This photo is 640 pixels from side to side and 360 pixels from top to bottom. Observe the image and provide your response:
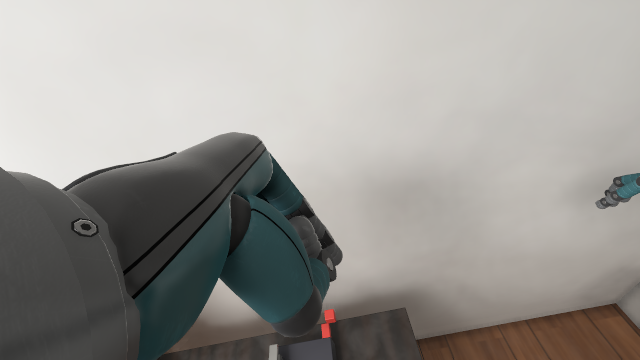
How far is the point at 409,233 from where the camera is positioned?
71.8 centimetres

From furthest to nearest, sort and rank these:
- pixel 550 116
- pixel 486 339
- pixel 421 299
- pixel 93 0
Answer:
pixel 486 339
pixel 421 299
pixel 550 116
pixel 93 0

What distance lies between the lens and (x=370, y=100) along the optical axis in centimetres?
46.2

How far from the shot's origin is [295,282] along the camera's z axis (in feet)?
0.32

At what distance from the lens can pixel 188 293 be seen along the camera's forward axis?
0.06 metres

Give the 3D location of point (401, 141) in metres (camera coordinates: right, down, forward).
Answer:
(0.154, -0.073, 0.523)

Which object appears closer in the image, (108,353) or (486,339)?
(108,353)

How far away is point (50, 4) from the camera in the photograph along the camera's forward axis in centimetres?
33.8

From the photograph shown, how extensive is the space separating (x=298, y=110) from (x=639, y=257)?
49.90 inches

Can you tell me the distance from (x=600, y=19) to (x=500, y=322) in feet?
4.08

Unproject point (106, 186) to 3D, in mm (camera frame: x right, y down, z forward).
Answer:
(-48, 1, 62)

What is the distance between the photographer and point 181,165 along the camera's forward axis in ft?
0.26

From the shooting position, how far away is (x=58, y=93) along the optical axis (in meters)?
0.41

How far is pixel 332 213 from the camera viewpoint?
0.64m

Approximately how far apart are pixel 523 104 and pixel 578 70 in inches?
3.51

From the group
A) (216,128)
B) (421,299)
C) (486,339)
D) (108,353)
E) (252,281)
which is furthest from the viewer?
(486,339)

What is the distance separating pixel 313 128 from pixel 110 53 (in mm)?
308

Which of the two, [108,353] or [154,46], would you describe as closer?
[108,353]

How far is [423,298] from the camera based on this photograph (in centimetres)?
98.2

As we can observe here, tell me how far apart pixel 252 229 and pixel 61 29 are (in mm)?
463

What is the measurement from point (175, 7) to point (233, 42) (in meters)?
0.08

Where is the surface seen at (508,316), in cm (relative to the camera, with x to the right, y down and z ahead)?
(80.5, 58.3, 117.7)

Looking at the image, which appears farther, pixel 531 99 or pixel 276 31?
pixel 531 99
